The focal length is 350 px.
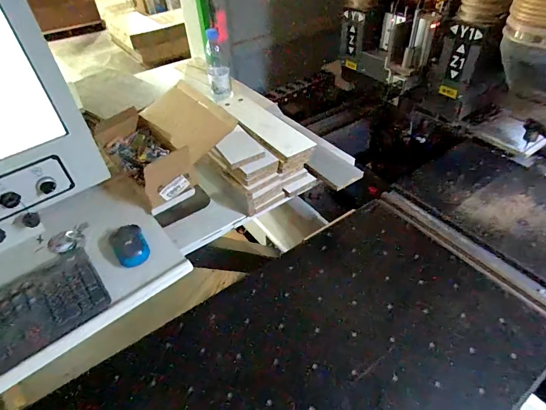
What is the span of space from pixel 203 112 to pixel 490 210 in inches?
29.70

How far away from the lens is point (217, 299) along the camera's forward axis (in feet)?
2.406

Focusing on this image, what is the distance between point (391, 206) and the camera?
939 millimetres

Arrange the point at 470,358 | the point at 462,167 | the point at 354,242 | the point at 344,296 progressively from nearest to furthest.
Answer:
the point at 470,358
the point at 344,296
the point at 354,242
the point at 462,167

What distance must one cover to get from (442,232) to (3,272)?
945 millimetres

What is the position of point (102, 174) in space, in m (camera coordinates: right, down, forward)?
(-0.344, -0.062, 0.715)

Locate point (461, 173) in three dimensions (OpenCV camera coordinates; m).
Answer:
(0.538, -0.090, 1.008)

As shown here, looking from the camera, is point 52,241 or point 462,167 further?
point 462,167

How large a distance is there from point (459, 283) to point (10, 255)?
89.2 cm

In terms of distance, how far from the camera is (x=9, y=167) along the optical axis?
58.7cm

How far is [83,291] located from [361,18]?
1.109 metres

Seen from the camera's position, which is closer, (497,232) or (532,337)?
(532,337)

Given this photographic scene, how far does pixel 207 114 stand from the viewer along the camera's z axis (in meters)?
0.779

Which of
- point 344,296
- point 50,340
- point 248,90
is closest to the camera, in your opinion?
point 50,340

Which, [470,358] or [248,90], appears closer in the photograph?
[470,358]

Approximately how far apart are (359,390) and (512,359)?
277 mm

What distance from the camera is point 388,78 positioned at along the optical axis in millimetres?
1056

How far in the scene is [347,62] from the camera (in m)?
1.243

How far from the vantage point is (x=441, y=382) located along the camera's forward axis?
603 millimetres

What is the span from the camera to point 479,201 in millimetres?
933

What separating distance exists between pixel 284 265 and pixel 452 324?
35.4 cm

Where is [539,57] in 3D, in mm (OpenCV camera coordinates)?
(535, -296, 709)

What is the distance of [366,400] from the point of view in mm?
601
